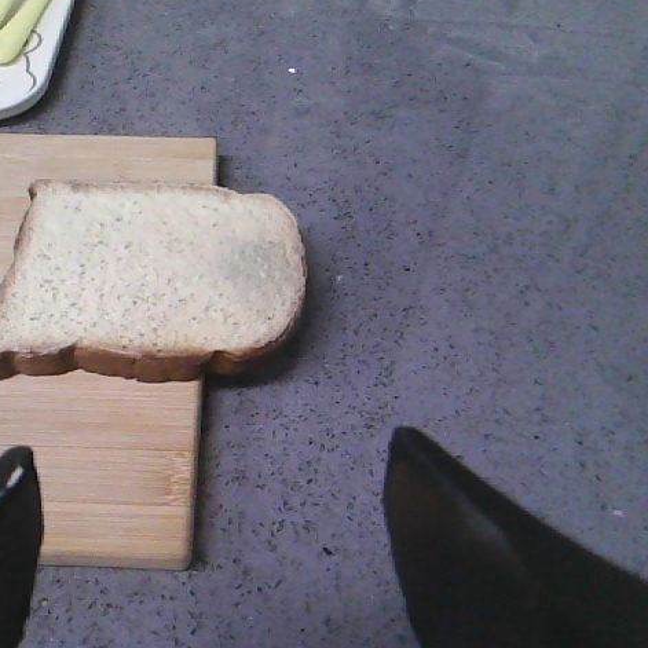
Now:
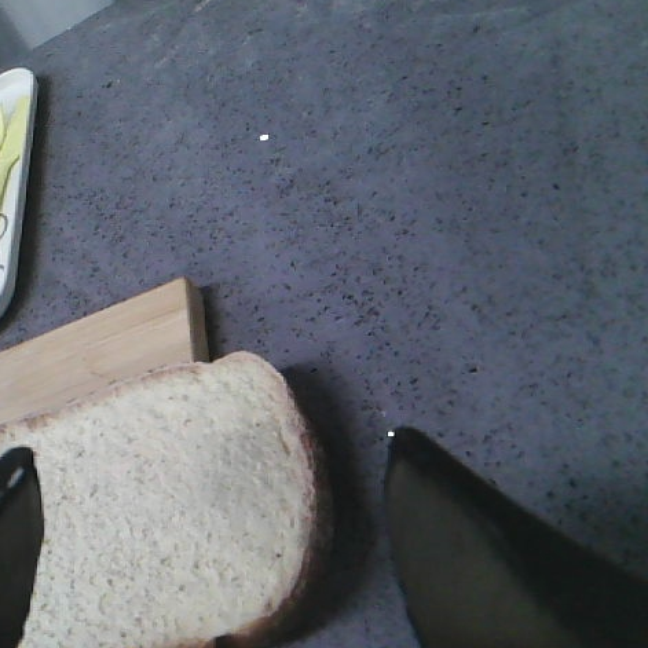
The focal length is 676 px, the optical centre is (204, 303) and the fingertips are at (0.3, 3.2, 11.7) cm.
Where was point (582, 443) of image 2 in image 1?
[463, 328]
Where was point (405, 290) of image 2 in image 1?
[374, 209]
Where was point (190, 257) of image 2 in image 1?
[212, 131]
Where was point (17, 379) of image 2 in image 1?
[47, 158]
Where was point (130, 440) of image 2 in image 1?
[164, 223]
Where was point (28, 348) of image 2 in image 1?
[60, 140]
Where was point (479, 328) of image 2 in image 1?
[418, 247]
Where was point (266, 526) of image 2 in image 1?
[264, 300]
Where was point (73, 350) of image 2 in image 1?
[105, 155]
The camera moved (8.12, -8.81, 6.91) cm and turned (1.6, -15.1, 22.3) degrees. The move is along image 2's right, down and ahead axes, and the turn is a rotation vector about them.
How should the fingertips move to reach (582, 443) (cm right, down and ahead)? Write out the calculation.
Same point in image 1: (463, 328)
Lens distortion: small
Without the rotation = (463, 328) rotated by (-1.6, 15.1, -22.3) degrees = (683, 198)
Parallax in y = 198 − 443 = -245 px
Pixels from centre = 198 − 303 = -105 px
Depth = (focal length × move down − pixels from centre × move ahead) ÷ parallax = (676 × (-8.81) − (-105) × 6.91) ÷ (-245) = (-5955.56 − (-725.55)) ÷ (-245) = -5230.01 ÷ (-245) = 21.3 cm
Right of the camera = (x − centre x) × depth ÷ focal length = (582 − 204) × 21.3 ÷ 676 = 11.9 cm
Down from the camera = (y − centre y) × depth ÷ focal length = (443 − 303) × 21.3 ÷ 676 = 4.4 cm
Offset = (right, down, depth) − fingertips = (11.9, 4.4, 21.3) − (0.3, 3.2, 11.7) = (11.6, 1.2, 9.6) cm
Between the fingers? no
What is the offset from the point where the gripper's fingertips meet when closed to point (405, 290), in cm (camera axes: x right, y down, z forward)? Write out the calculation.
Same point in image 1: (374, 209)
Lens distortion: small
Without the rotation = (374, 209) rotated by (-1.6, 15.1, -22.3) degrees = (523, 120)
Parallax in y = 120 − 290 = -170 px
Pixels from centre = 120 − 303 = -183 px
Depth = (focal length × move down − pixels from centre × move ahead) ÷ parallax = (676 × (-8.81) − (-183) × 6.91) ÷ (-170) = (-5955.56 − (-1264.53)) ÷ (-170) = -4691.03 ÷ (-170) = 27.6 cm
Right of the camera = (x − centre x) × depth ÷ focal length = (405 − 204) × 27.6 ÷ 676 = 8.2 cm
Down from the camera = (y − centre y) × depth ÷ focal length = (290 − 303) × 27.6 ÷ 676 = -0.5 cm
Offset = (right, down, depth) − fingertips = (8.2, -0.5, 27.6) − (0.3, 3.2, 11.7) = (7.9, -3.7, 15.9) cm
Between the fingers? no
